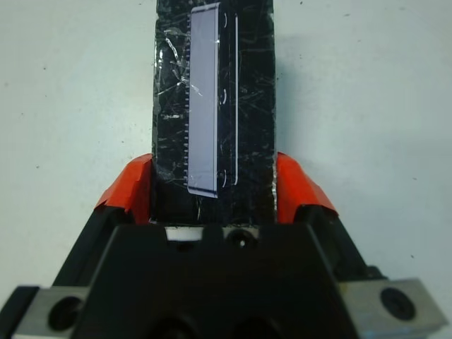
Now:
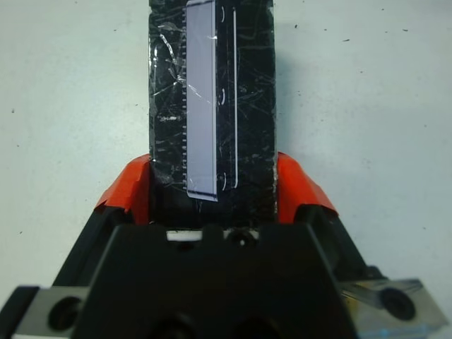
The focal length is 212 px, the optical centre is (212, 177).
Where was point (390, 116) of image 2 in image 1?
[390, 75]
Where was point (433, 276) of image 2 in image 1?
[427, 228]
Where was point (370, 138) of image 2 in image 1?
[369, 92]
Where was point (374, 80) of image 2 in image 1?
[376, 43]
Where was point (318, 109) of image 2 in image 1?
[321, 64]
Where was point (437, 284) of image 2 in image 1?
[431, 238]
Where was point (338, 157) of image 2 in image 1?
[337, 108]
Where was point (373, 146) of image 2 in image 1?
[372, 100]
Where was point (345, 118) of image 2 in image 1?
[347, 73]
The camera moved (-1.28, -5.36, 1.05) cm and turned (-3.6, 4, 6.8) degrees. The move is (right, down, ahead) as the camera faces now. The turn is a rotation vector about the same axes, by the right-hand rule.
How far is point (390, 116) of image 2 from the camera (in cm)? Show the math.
In image 1: (390, 75)
Lens distortion: small
With the camera's turn undone = (390, 75) rotated by (3.6, -4, -6.8) degrees = (358, 45)
Shift in y = 45 - 116 = -71 px
Pixels from centre = 45 - 177 = -132 px
Depth = (focal length × move down - pixels from centre × move ahead) / shift = (212 × (-5.36) - (-132) × 1.05) / (-71) = (-1136.32 - (-138.6)) / (-71) = -997.72 / (-71) = 14.1 cm
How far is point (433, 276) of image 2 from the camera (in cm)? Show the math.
In image 1: (427, 228)
Lens distortion: too large to triangulate
Estimated depth ≈ 12.6 cm
